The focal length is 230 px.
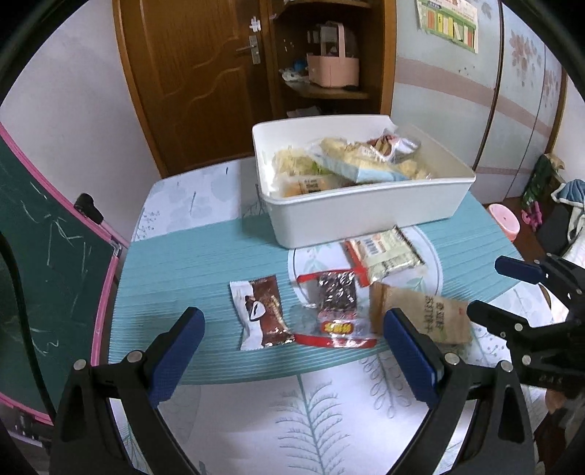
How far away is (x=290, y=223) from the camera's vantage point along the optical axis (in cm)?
24.0

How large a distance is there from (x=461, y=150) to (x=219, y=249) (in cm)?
131.6

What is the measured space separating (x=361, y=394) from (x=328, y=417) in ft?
0.125

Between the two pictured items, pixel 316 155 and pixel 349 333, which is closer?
pixel 349 333

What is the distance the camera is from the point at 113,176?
82.0 centimetres

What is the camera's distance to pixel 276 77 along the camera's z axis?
1031 millimetres

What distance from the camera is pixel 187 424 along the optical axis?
155 millimetres

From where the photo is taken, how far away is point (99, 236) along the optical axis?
0.432 metres

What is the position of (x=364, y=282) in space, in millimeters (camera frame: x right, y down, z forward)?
(83, 39, 242)

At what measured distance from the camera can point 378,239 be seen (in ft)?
0.873

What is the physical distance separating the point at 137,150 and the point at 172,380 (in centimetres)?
146.8

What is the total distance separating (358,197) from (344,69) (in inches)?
33.05

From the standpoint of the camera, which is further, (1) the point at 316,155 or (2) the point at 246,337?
(1) the point at 316,155

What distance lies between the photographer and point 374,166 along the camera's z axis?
29.9 centimetres

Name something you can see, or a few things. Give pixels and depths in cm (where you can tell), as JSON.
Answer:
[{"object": "table", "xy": [322, 413], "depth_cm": 16.2}, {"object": "wooden door", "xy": [190, 73], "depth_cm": 91.2}, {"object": "white bin", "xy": [366, 205], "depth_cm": 23.9}, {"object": "chalkboard", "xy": [40, 249]}, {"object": "brown-and-white packet", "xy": [261, 316], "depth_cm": 21.3}, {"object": "teal mat", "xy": [190, 270], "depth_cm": 27.5}]

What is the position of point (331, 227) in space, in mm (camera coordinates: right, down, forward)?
(47, -24, 260)

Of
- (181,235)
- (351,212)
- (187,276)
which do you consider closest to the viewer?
(351,212)

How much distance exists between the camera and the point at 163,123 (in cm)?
110.3
